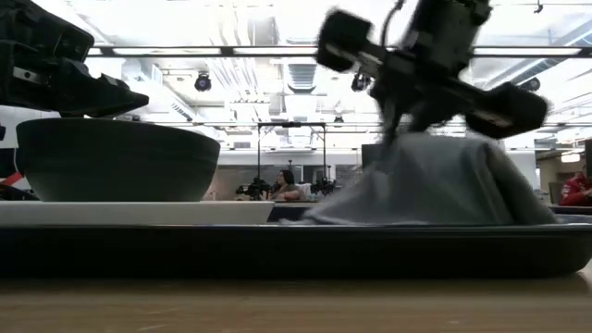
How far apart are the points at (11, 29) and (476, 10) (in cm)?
50.3
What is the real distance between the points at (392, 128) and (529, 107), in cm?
9.8
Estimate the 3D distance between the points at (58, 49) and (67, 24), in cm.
3.1
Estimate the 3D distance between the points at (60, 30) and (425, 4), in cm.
39.0
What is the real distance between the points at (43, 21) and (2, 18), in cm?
6.2
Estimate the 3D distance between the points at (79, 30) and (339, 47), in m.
0.329
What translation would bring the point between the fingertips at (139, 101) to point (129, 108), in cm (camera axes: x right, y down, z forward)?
-1.7, 0.7, 1.1
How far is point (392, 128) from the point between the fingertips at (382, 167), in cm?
3.4
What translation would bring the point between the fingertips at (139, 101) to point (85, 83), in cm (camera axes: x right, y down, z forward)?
-4.8, -1.5, -2.5
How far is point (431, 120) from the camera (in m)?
0.230
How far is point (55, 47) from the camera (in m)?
0.352
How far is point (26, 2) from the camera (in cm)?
37.3
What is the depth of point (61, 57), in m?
0.365
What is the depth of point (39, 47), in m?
0.345
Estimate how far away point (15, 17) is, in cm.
36.6
